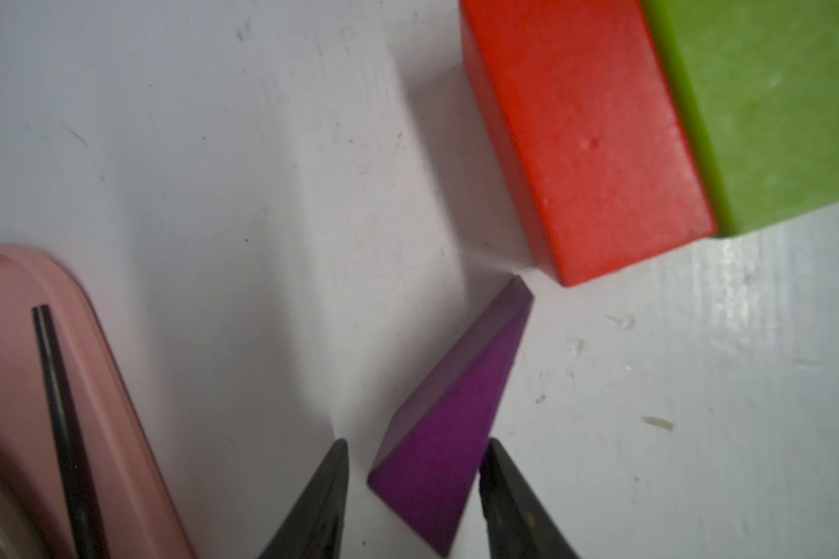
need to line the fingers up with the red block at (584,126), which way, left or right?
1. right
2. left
1

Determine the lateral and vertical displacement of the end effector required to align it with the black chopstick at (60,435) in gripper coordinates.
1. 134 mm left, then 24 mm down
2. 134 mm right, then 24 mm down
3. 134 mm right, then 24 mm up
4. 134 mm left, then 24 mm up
1

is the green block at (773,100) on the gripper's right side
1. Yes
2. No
1

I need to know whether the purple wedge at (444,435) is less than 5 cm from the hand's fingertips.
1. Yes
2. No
1

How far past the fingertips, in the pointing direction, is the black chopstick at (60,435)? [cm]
2.3 cm

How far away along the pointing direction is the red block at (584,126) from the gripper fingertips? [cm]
0.5 cm

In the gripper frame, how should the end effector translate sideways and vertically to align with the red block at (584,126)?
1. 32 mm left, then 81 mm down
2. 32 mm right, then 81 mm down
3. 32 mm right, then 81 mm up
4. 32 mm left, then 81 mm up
3

